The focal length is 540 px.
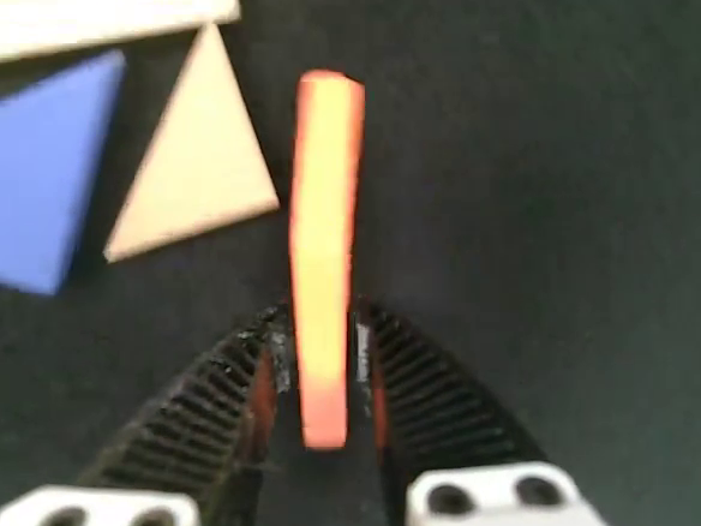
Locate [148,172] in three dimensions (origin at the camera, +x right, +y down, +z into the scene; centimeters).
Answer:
(-4.0, -1.8, 10.7)

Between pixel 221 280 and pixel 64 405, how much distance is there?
0.048 meters

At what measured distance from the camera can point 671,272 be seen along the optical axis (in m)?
0.147

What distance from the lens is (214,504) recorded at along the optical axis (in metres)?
0.078

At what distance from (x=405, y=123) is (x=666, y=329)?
10.1 centimetres

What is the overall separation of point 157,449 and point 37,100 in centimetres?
6.4

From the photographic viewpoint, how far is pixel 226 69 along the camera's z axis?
102 millimetres

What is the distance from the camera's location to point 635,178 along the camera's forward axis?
0.132 metres

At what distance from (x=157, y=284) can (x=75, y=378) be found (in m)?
0.031

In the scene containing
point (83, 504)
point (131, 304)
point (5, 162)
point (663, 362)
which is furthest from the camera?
point (663, 362)

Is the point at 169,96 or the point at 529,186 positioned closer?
the point at 169,96

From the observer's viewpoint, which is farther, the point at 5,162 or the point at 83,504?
the point at 5,162

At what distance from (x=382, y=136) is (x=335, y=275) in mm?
31

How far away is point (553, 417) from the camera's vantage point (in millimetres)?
163

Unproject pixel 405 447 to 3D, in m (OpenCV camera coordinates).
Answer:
(0.009, 0.029, 0.087)

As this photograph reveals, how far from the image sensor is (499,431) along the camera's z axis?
0.089 m

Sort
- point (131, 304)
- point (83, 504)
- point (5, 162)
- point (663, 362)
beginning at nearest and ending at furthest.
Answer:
1. point (83, 504)
2. point (5, 162)
3. point (131, 304)
4. point (663, 362)

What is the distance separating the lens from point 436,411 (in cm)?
9.4

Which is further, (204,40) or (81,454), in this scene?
(81,454)

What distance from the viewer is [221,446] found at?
88 mm

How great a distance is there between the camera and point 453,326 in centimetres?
14.0

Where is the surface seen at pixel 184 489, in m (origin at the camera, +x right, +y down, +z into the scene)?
(-0.024, 0.033, 0.080)

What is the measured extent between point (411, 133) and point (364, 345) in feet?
0.152
